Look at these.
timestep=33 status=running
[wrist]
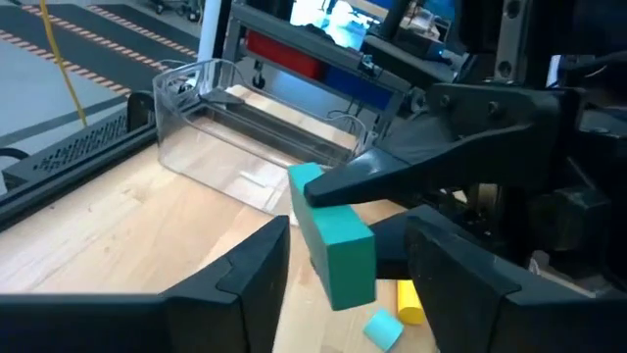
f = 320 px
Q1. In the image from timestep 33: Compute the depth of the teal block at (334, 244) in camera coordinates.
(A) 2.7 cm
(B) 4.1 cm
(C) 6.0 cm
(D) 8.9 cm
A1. D

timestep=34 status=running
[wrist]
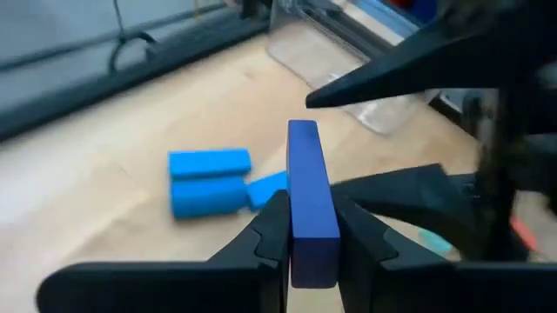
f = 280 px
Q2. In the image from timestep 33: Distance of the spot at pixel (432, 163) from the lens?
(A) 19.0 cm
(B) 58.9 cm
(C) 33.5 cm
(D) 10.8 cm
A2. D

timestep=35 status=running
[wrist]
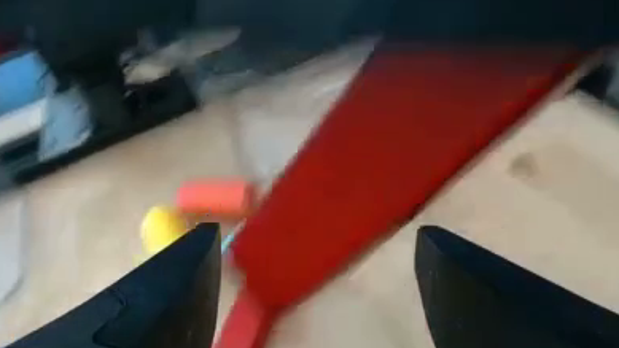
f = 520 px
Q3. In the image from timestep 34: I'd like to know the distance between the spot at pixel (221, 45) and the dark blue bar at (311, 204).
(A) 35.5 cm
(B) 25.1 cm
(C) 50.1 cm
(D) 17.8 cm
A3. A

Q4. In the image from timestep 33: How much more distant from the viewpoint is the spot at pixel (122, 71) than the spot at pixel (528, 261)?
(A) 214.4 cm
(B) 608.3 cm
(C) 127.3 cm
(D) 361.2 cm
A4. A

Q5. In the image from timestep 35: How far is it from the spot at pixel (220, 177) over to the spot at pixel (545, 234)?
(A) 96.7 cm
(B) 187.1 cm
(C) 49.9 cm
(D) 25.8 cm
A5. D

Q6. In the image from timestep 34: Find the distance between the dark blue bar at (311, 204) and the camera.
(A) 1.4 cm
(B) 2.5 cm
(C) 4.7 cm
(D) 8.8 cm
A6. D

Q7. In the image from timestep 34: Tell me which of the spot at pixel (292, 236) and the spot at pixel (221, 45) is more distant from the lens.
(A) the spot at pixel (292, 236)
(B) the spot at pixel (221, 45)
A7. B

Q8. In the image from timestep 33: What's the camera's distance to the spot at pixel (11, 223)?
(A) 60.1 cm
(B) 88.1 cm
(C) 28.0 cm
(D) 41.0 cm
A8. C

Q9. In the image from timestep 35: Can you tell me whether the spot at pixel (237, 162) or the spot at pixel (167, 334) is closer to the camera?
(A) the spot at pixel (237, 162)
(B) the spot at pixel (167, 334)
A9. B

